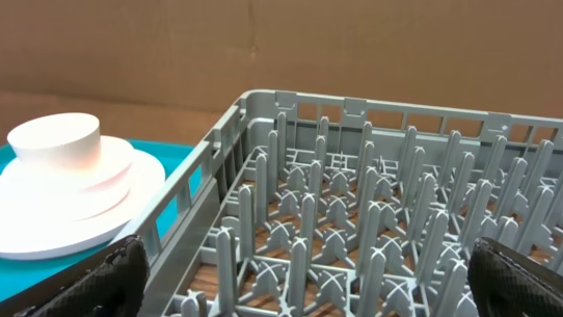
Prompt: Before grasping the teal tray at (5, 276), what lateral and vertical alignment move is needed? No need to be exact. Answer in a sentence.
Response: The lateral and vertical move bringing the gripper in line with the teal tray is 0.26 metres to the left and 0.16 metres down.

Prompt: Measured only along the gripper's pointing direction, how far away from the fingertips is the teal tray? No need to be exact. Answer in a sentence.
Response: Ignoring sideways offset, the teal tray is ahead of the fingertips along the gripper's pointing direction by 0.14 metres.

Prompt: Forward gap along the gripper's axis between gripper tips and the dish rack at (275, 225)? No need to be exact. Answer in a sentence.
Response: In the pointing direction, the distance still to close between the jaws and the dish rack at (275, 225) is 0.19 metres.

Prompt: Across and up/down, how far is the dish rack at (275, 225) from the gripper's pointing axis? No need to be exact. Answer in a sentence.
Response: The sideways and vertical offset from the gripper's axis to the dish rack at (275, 225) is 0.03 metres to the left and 0.15 metres down.

